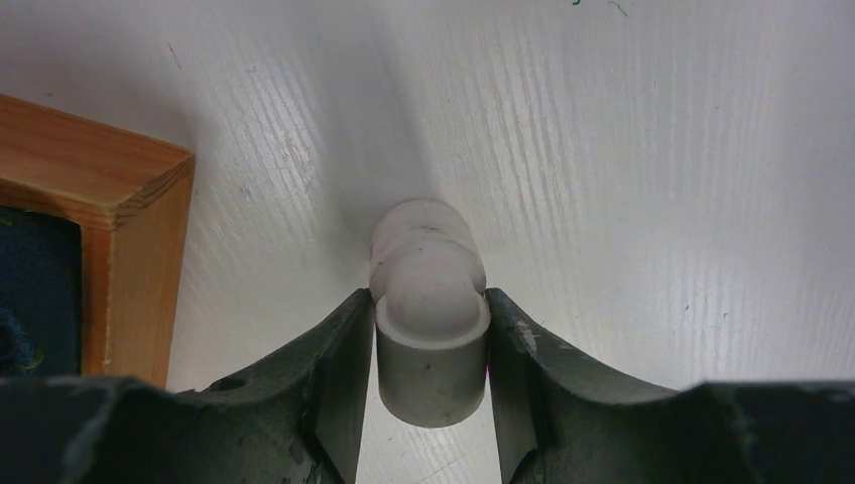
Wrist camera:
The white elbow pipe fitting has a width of 3.1 cm.
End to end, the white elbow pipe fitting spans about 7.2 cm.
